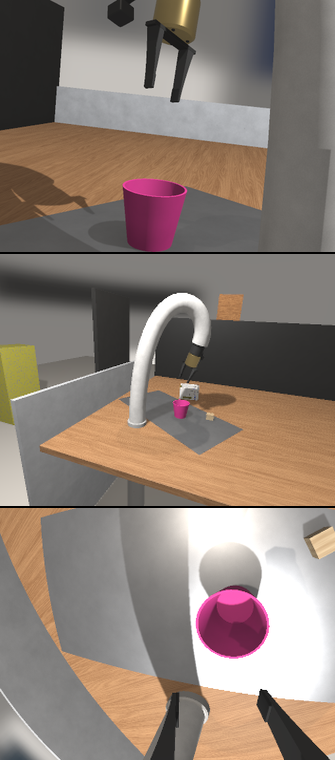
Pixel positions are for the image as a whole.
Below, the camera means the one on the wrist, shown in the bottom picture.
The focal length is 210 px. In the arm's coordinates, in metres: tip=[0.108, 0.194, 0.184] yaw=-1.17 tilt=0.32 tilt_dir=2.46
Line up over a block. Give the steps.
Block: at (323, 542)
Spot straight below the gripper: (235, 603)
Error right in the picture: about 0.110 m
Error up in the picture: about 0.102 m
Picture right, in the arm's axes = (cos(yaw), sin(yaw)) = (cos(-1.17), sin(-1.17)) = (0.390, -0.921)
Picture up, in the arm's axes = (-sin(yaw), cos(yaw)) = (0.921, 0.390)
Move = error right * picture right + error up * picture up = 0.110 * (0.390, -0.921) + 0.102 * (0.921, 0.390) = (0.137, -0.062) m
New position = tip + move = (0.108, 0.194) + (0.137, -0.062) = (0.245, 0.132) m
Length of the move = sqrt(0.137^2 + (-0.062)^2) = 0.150 m
Lined up to begin with (within 0.02 m)? 0.150 >= 0.02, so no
